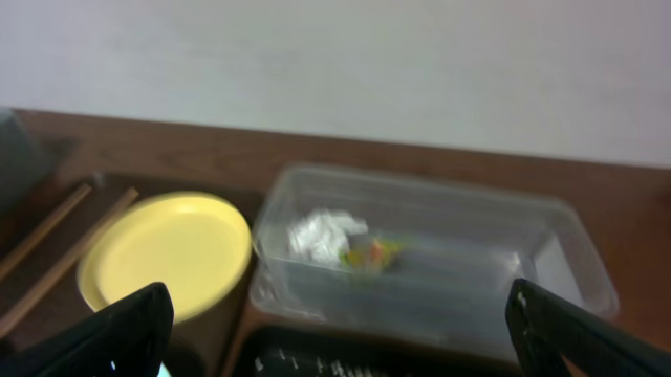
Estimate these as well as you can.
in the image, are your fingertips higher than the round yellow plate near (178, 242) No
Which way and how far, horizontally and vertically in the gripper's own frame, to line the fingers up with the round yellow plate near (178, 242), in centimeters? Left by 19.5 cm and down by 16.9 cm
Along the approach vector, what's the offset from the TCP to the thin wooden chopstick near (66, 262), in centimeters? 25.0 cm
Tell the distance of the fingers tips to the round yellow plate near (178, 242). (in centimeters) 38.5 cm
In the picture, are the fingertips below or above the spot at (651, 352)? Above
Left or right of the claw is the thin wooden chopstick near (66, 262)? Left
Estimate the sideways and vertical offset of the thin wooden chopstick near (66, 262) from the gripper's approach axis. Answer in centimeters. Left by 31.5 cm and down by 17.4 cm
